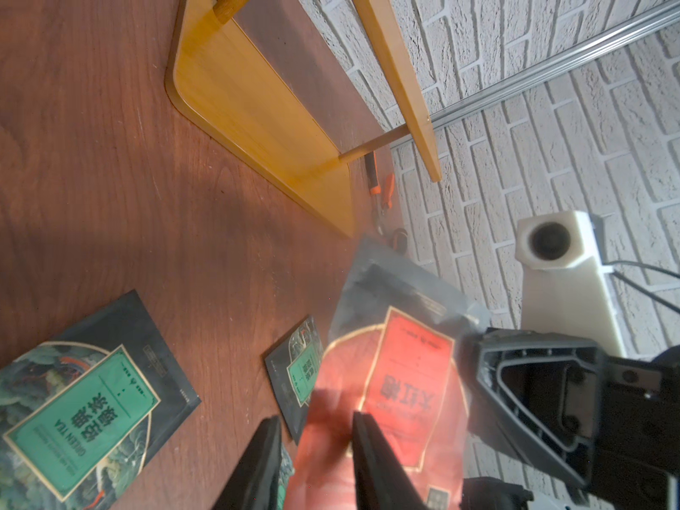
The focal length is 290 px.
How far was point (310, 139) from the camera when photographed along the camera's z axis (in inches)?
14.90

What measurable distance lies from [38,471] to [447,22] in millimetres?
788

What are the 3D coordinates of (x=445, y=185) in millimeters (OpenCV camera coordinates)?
(285, -179, 816)

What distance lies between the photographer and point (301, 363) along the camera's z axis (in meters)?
0.271

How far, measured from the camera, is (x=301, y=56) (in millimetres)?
423

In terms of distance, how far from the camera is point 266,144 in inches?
11.33

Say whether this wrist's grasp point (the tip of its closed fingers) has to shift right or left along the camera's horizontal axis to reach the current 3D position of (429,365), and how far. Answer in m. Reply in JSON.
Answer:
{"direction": "right", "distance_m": 0.043}

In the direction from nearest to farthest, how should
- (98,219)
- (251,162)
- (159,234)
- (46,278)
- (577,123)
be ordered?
(46,278) < (98,219) < (159,234) < (251,162) < (577,123)

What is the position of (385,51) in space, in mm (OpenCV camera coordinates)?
(36, -157, 242)

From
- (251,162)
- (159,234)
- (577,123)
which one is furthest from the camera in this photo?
(577,123)

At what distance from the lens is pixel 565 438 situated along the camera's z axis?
5.61 inches

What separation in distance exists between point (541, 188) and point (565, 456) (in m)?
0.714

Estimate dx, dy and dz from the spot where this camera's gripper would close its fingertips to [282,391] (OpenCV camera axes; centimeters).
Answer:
(-4.4, 5.8, 14.8)

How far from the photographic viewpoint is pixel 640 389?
149 mm

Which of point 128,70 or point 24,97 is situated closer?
point 24,97

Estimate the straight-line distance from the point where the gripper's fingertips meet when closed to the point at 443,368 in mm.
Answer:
57

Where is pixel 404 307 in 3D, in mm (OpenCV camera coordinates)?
(25, 20, 117)

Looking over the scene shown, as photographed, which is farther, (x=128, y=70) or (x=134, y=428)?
(x=128, y=70)

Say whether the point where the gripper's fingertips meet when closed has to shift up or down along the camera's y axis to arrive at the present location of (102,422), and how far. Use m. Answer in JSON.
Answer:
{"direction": "down", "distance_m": 0.024}

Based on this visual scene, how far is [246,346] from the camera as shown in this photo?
0.727ft

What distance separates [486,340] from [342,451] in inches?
3.28

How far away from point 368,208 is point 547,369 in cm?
41.5

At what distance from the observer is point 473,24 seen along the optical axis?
0.611 metres

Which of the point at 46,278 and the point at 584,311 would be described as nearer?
the point at 46,278

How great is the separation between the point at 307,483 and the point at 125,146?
199mm

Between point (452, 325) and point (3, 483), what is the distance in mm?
191

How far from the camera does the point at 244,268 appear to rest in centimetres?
23.7
